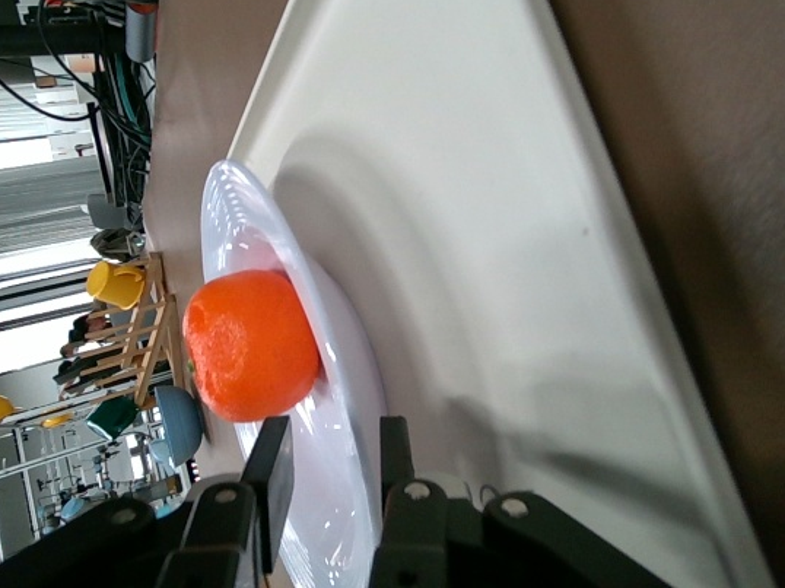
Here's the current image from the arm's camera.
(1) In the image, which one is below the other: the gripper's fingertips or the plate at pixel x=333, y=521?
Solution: the plate at pixel x=333, y=521
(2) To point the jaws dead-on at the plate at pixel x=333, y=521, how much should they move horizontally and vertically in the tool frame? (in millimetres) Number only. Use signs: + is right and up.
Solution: (-4, -62)
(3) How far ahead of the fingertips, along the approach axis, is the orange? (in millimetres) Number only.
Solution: 61
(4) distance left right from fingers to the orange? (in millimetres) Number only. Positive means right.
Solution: -38
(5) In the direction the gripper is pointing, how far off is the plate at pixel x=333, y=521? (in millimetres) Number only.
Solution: 58
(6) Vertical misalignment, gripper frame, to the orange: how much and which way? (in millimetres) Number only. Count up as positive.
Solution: +19
